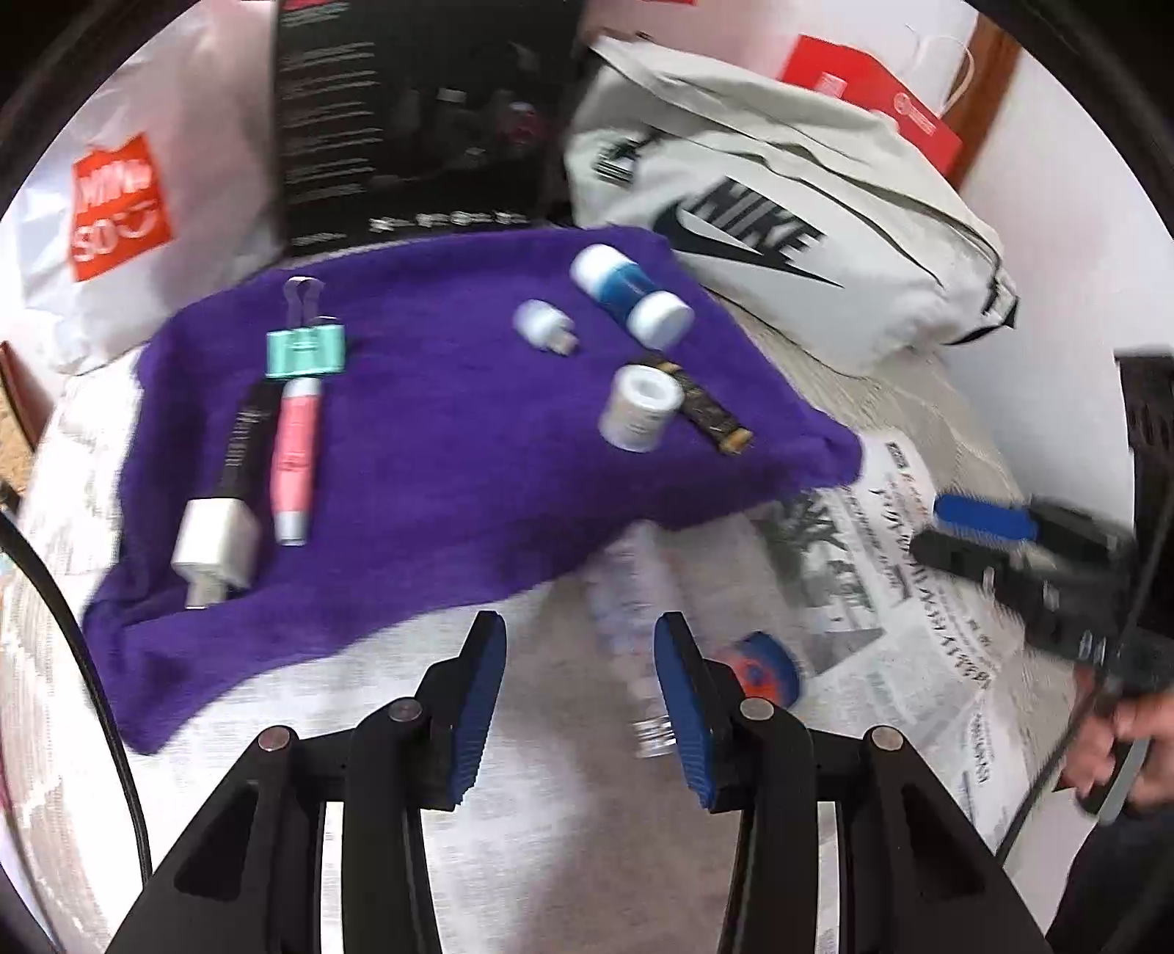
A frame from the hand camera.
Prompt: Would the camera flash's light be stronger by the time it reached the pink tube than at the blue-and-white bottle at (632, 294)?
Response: Yes

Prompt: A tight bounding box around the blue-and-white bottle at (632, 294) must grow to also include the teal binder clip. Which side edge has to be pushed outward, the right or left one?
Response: Left

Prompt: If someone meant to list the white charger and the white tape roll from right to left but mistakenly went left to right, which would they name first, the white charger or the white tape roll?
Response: The white charger

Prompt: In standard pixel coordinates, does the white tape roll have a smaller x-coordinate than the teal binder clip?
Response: No

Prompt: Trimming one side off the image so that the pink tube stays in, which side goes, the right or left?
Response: Right

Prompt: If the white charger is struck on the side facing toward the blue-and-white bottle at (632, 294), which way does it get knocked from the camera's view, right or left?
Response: Left

